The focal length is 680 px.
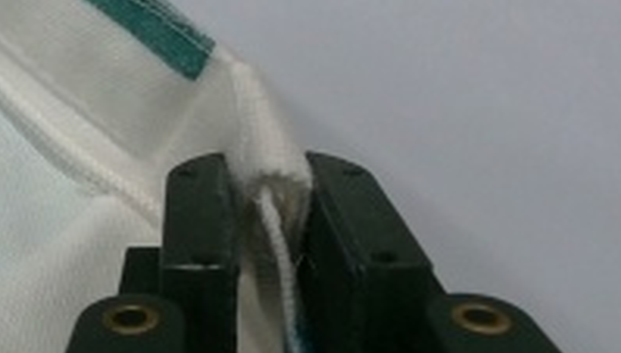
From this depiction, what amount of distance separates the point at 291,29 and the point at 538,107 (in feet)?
0.28

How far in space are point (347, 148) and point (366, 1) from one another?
0.06m

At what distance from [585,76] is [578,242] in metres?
0.07

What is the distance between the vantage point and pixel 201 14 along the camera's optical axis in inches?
8.85

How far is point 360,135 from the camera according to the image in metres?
0.21

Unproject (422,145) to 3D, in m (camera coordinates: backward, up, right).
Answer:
(-0.217, 0.010, 0.033)

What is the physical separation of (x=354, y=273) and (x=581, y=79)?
0.642 ft

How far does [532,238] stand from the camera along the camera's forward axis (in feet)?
0.68

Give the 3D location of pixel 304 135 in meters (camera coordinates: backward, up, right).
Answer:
(-0.209, 0.012, -0.003)

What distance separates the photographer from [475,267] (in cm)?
20.0

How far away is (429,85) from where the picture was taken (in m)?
0.23

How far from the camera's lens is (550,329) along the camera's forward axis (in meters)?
0.20

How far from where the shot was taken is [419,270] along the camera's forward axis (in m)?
0.07

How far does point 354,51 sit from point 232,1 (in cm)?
4.5

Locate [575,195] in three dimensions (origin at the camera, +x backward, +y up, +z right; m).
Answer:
(-0.220, -0.006, 0.079)

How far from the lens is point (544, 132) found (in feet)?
0.75

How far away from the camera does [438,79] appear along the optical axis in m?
0.23
